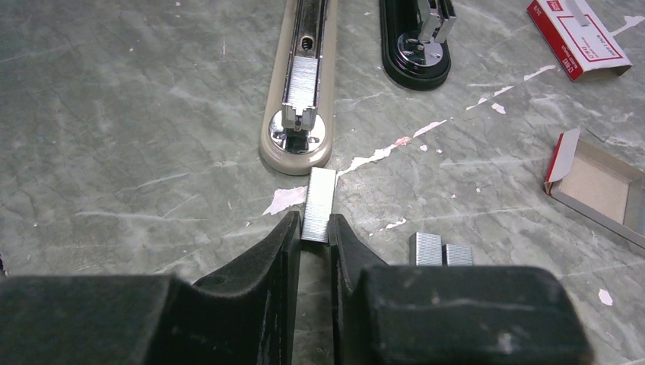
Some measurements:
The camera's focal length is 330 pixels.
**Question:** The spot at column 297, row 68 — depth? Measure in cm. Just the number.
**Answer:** 15.2

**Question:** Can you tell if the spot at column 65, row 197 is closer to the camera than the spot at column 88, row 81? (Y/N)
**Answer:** Y

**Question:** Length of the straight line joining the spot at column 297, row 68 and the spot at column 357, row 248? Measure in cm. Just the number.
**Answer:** 9.2

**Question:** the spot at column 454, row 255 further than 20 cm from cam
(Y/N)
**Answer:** N

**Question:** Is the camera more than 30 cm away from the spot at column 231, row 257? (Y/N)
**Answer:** N

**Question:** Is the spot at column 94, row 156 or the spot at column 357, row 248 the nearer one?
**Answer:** spot at column 357, row 248

